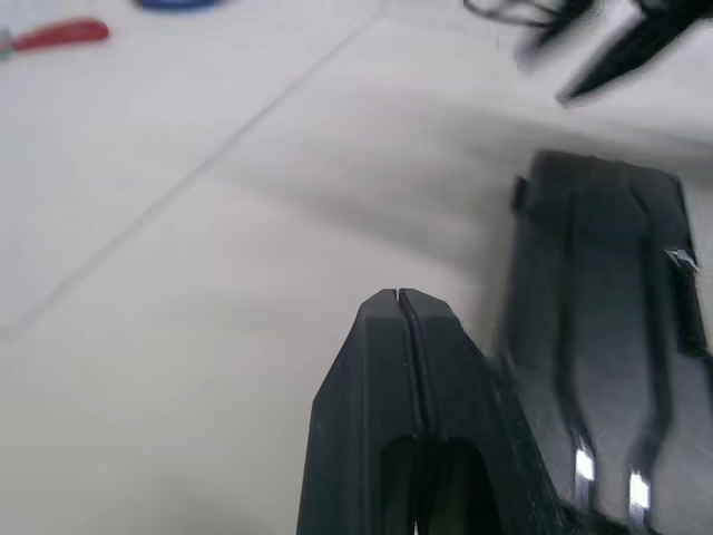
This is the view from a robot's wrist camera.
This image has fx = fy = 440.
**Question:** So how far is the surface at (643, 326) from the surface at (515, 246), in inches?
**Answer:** Just about 2.6in.

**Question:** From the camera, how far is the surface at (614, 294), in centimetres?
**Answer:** The depth is 19.2cm.

